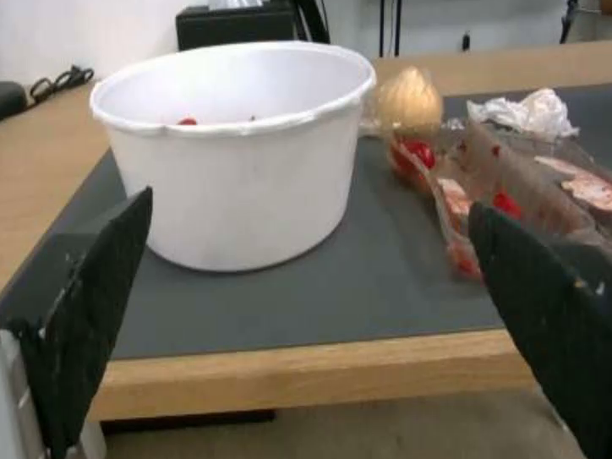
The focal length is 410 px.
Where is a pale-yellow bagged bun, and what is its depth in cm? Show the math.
Location: (408, 100)
Edges: (376, 100), (442, 101)
Apparent span = √((442 − 376)² + (101 − 100)²) = 66 px
Physical span ≈ 7.5 cm
Depth = focal length × physical span / apparent span = 410 × 7.5 / 66 = 46.6 cm
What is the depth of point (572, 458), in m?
1.056
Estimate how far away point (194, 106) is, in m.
0.422
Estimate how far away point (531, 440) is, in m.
1.098
